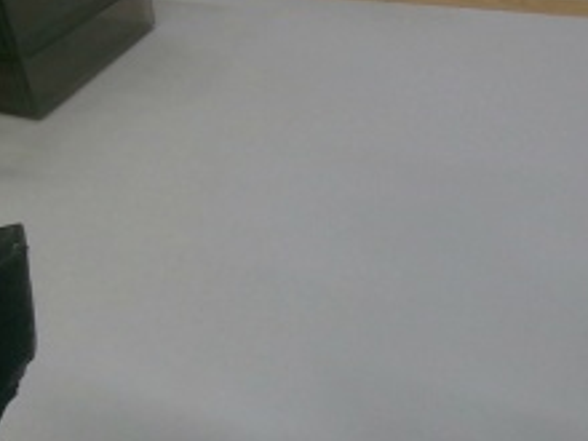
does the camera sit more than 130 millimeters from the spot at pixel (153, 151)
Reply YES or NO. YES.
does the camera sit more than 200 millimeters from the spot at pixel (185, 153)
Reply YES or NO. YES.
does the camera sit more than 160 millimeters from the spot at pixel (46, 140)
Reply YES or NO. YES.
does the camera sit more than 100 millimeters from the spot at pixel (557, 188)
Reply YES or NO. YES.
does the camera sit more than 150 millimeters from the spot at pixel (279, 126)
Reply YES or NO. YES.
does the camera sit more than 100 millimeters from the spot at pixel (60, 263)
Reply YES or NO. YES.
